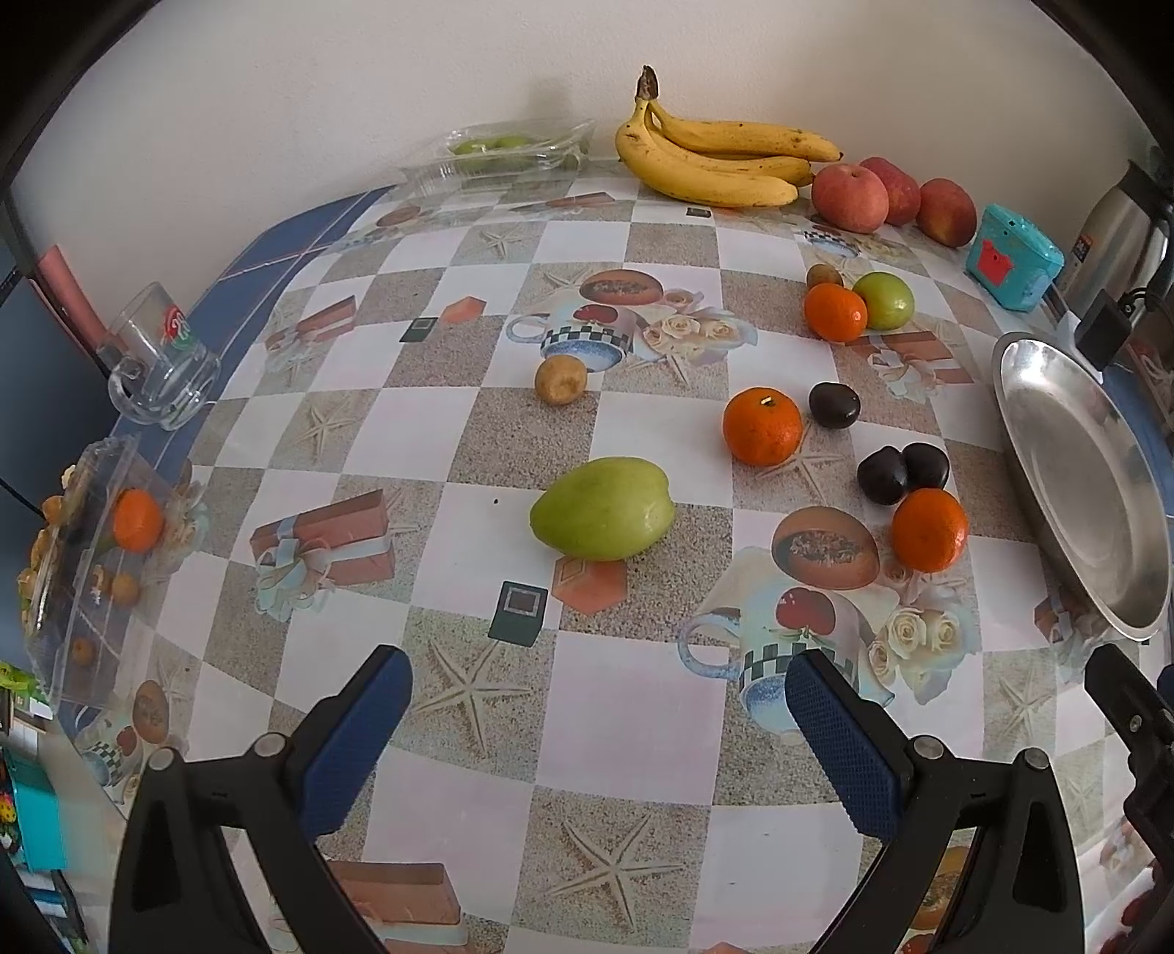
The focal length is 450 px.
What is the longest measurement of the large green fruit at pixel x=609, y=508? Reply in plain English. In the real world, the longest dimension of the large green fruit at pixel x=609, y=508 is about 2.0 inches.
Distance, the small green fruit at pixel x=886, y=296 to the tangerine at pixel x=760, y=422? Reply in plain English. As the crow flies, the small green fruit at pixel x=886, y=296 to the tangerine at pixel x=760, y=422 is 5.9 inches.
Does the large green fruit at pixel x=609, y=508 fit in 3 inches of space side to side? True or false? true
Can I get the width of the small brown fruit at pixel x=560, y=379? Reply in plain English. A grasp on the small brown fruit at pixel x=560, y=379 requires a jaw opening of about 1.0 inches.
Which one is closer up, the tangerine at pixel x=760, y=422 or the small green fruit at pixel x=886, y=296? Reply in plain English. Weighing the tangerine at pixel x=760, y=422 against the small green fruit at pixel x=886, y=296 for camera distance, the nearer is the tangerine.
